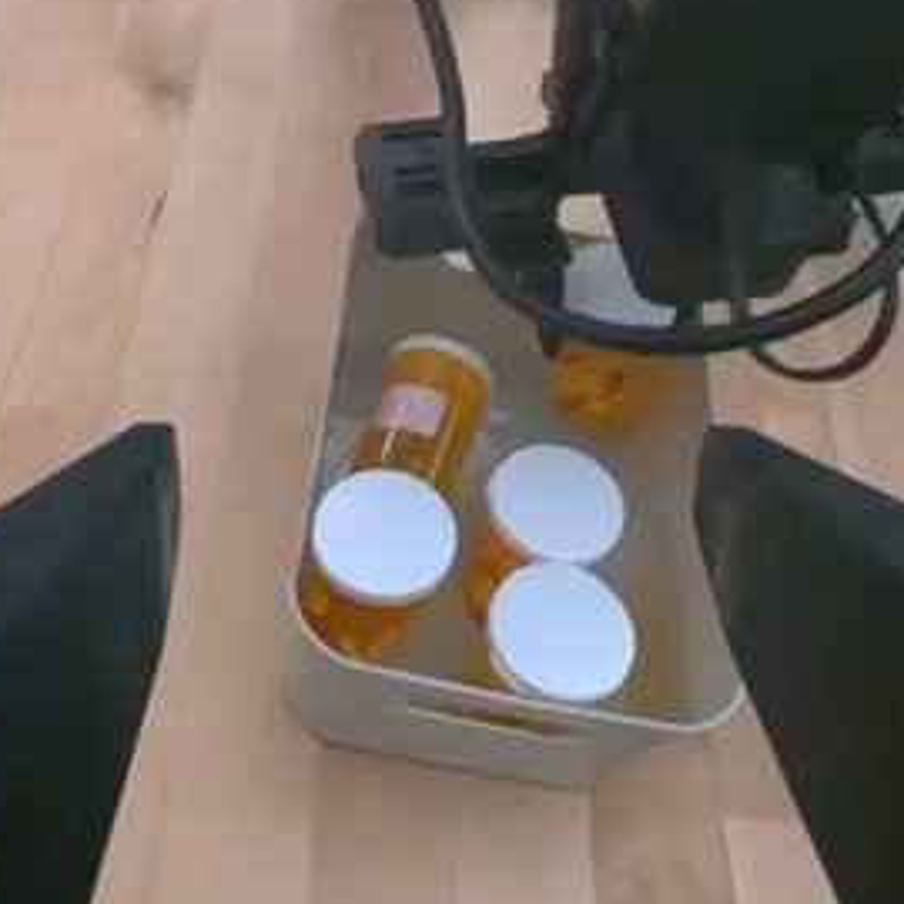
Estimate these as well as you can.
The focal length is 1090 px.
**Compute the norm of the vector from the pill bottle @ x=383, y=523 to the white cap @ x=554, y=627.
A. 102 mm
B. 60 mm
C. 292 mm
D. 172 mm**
B

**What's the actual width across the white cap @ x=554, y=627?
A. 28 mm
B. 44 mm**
B

